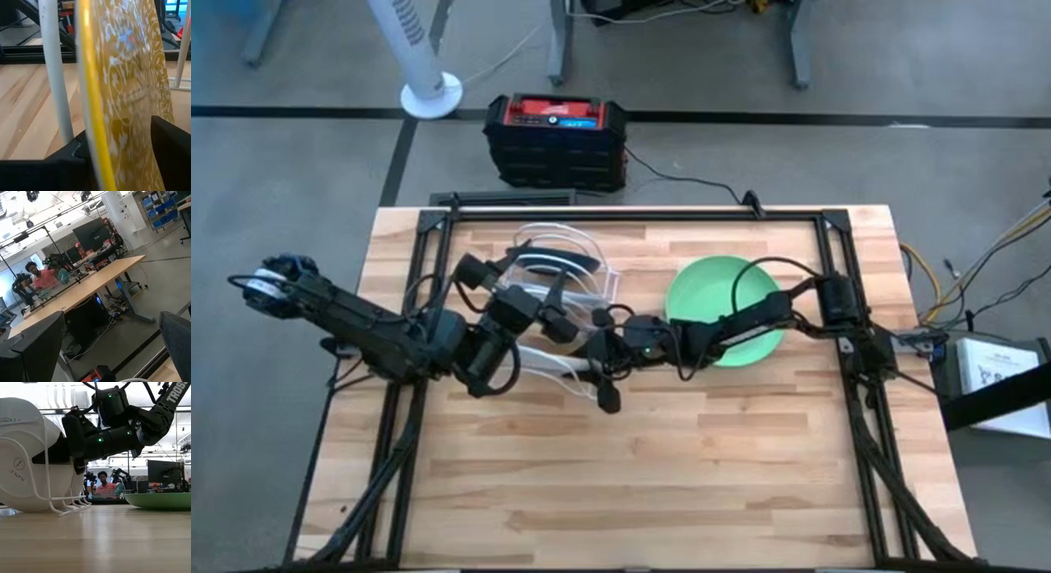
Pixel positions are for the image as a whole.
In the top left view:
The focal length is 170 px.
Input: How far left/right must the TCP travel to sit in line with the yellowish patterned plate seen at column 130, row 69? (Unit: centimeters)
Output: Left: 0.4 centimeters.
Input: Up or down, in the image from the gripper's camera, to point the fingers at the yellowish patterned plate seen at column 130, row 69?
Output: Up.
